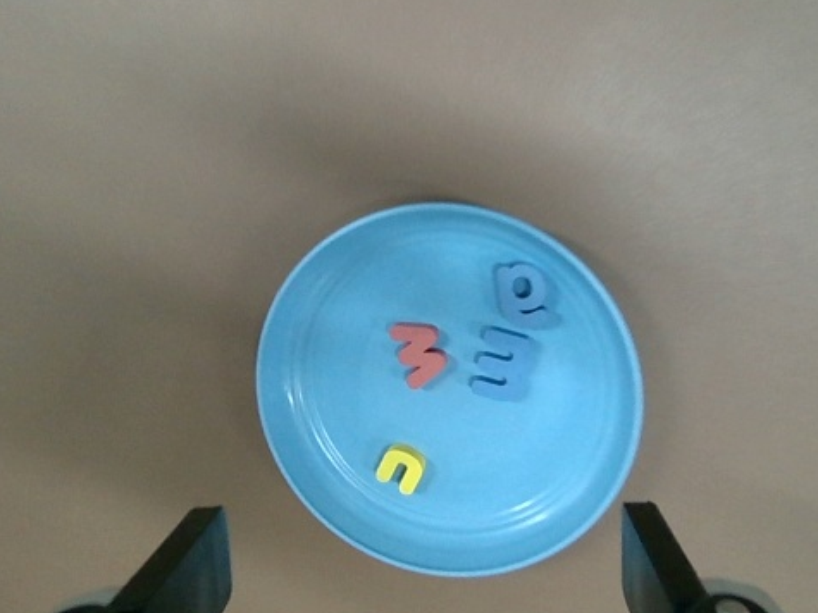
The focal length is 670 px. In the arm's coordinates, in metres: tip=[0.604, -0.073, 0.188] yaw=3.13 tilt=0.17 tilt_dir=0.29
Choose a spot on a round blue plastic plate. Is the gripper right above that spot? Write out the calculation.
Round blue plastic plate: pixel (522, 429)
Where the gripper would land: (504, 328)
Offset right in the image ≈ 0.010 m
Offset up in the image ≈ -0.055 m
Image right, in the arm's axes = (cos(yaw), sin(yaw)) = (cos(3.13), sin(3.13)) = (-1.000, 0.012)
Image up, in the arm's axes = (-sin(yaw), cos(yaw)) = (-0.012, -1.000)
Move = offset right * image right + offset up * image up = 0.010 * (-1.000, 0.012) + (-0.055) * (-0.012, -1.000) = (-0.009, 0.055) m
Target = tip + move = (0.604, -0.073) + (-0.009, 0.055) = (0.595, -0.018) m
Length of the move = sqrt((-0.009)^2 + 0.055^2) = 0.056 m
Lined up (within 0.02 m)? 0.056 >= 0.02, so no
